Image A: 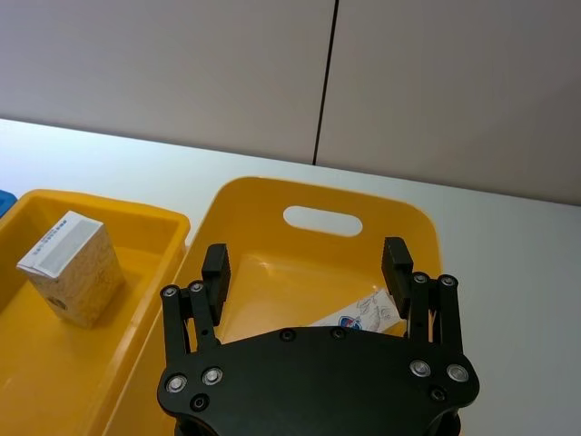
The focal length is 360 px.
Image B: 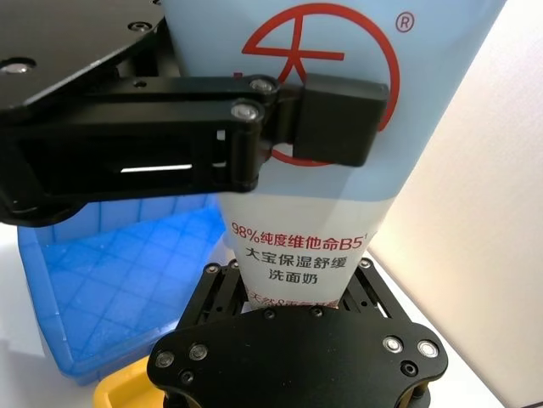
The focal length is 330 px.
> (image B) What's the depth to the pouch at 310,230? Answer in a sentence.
From the look of it, the pouch at 310,230 is 105 mm from the camera.
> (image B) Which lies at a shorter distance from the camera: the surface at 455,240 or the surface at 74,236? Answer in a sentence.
Between the surface at 455,240 and the surface at 74,236, the one more in the foreground is the surface at 74,236.
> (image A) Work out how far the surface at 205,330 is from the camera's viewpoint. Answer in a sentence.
Measured from the camera, the surface at 205,330 is 138 mm away.
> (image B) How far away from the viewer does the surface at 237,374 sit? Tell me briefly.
The surface at 237,374 sits 103 mm from the camera.
